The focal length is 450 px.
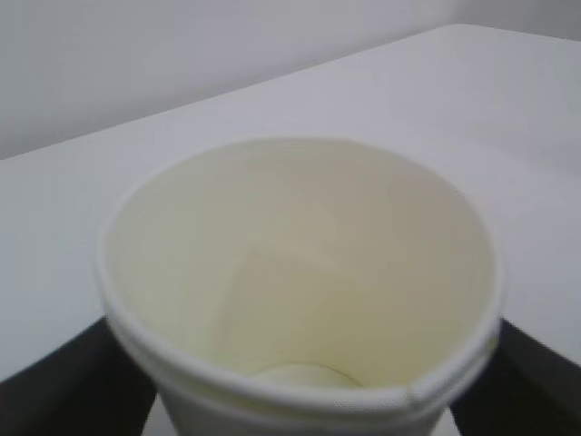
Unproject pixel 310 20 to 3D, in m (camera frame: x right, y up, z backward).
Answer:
(0.020, 0.176, -0.434)

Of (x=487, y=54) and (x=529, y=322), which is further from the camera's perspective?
(x=487, y=54)

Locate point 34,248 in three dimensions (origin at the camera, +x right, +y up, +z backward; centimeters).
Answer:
(-11.8, -2.1, -20.8)

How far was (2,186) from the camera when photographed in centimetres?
25.3

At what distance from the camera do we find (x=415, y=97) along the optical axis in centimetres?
37.0

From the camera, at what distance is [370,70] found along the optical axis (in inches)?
16.98

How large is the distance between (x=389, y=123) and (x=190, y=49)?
0.560ft

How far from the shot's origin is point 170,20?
1.110 ft

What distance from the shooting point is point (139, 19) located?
1.056ft

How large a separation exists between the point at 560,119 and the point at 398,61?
0.18 m

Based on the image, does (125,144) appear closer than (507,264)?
No

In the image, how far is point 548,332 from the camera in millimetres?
164

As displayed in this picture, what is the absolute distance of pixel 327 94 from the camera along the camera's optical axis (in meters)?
0.38

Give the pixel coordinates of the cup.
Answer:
(300,272)

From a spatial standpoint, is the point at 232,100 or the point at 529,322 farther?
the point at 232,100

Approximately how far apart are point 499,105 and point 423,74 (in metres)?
0.09

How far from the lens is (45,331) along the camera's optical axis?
0.17 m

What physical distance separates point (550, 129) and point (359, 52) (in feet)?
0.82
